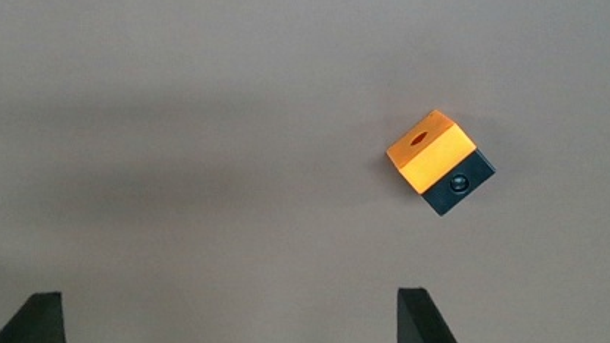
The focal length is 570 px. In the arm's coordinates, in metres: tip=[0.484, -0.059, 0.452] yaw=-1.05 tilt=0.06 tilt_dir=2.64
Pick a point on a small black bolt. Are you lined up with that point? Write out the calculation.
Small black bolt: pixel (459, 182)
Spot straight below the gripper: (275, 86)
Gap right in the image ≈ 0.181 m
Gap up in the image ≈ -0.088 m
Image right, in the arm's axes = (cos(yaw), sin(yaw)) = (cos(-1.05), sin(-1.05)) = (0.498, -0.867)
Image up, in the arm's axes = (-sin(yaw), cos(yaw)) = (0.867, 0.498)
Move = gap right * image right + gap up * image up = 0.181 * (0.498, -0.867) + (-0.088) * (0.867, 0.498) = (0.014, -0.201) m
New position = tip + move = (0.484, -0.059) + (0.014, -0.201) = (0.498, -0.260) m
Length of the move = sqrt(0.014^2 + (-0.201)^2) = 0.201 m
Lined up (within 0.02 m)? 0.201 >= 0.02, so no
